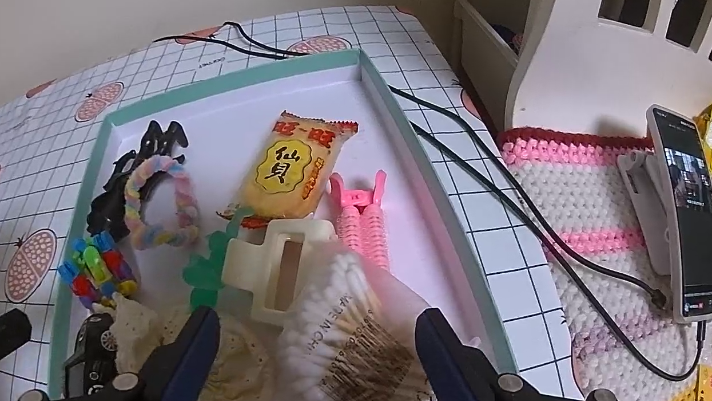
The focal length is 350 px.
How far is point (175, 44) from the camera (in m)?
0.379
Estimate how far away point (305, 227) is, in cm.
15.6
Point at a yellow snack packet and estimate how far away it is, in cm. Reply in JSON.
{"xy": [283, 185], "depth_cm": 18.8}
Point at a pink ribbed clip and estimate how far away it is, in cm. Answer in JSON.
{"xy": [363, 231], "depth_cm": 17.3}
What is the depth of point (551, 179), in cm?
21.1
